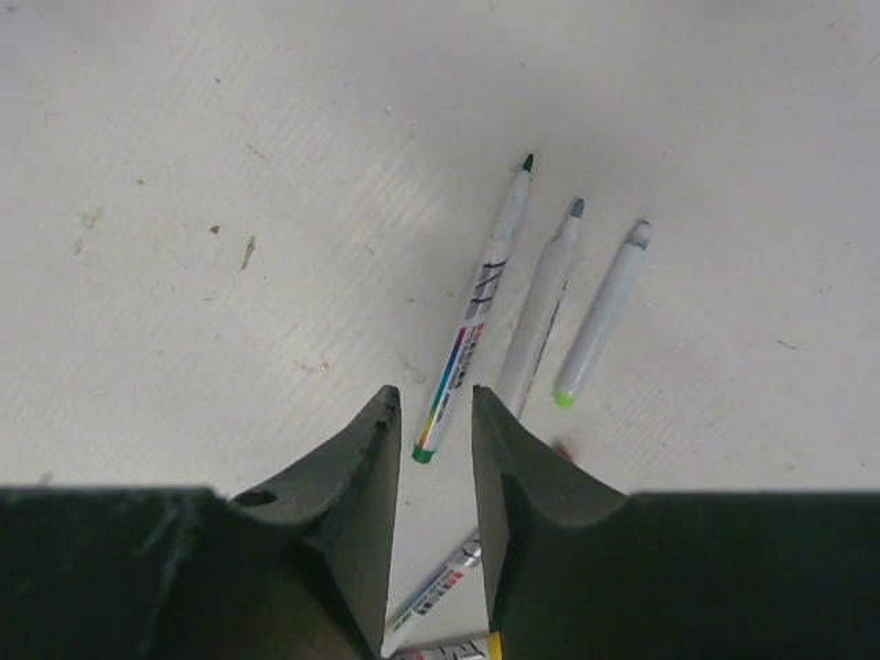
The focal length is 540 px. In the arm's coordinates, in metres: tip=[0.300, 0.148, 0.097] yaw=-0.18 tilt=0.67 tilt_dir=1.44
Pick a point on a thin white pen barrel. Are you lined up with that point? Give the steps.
Thin white pen barrel: at (469, 556)
Going straight down, the gripper lands at: (445, 335)
Offset right in the image ~ 0.012 m
Offset up in the image ~ -0.105 m
Image right, in the arm's axes = (cos(yaw), sin(yaw)) = (cos(-0.18), sin(-0.18)) = (0.984, -0.179)
Image up, in the arm's axes = (-sin(yaw), cos(yaw)) = (0.179, 0.984)
Move = offset right * image right + offset up * image up = 0.012 * (0.984, -0.179) + (-0.105) * (0.179, 0.984) = (-0.007, -0.105) m
New position = tip + move = (0.300, 0.148) + (-0.007, -0.105) = (0.293, 0.043) m
Distance to move = sqrt((-0.007)**2 + (-0.105)**2) = 0.105 m
Lined up (within 0.02 m)? 0.105 >= 0.02, so no
